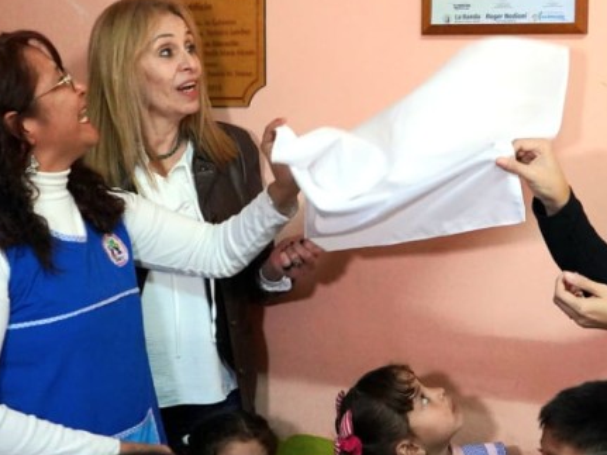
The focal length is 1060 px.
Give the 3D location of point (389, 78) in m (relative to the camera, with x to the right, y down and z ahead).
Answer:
(0.21, -0.37, 2.59)

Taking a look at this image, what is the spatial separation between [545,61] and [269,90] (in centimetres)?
102

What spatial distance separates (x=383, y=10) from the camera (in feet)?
8.47

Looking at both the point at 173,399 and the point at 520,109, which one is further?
the point at 173,399

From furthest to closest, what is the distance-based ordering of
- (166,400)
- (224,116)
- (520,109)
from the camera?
(224,116), (166,400), (520,109)

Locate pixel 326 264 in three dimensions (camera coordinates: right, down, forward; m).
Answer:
(0.06, 0.10, 2.78)

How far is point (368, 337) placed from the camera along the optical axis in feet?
8.94

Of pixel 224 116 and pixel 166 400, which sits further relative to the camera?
pixel 224 116

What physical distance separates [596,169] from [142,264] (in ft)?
3.30

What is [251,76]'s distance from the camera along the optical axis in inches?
110

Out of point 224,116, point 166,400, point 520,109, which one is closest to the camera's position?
point 520,109

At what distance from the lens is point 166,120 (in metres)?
2.46

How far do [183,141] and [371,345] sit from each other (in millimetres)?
707

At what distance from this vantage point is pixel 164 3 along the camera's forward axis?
2.48m

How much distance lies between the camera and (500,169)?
1.91m

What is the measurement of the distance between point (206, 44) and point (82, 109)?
888mm

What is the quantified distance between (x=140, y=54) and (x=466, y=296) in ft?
3.10

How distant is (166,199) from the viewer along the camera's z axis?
7.93ft

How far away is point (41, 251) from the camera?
1.90m

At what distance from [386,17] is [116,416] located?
3.80 feet

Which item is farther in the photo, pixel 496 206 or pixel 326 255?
pixel 326 255

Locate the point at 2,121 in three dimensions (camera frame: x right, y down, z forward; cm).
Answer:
(-53, -19, 196)

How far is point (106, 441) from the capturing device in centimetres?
182
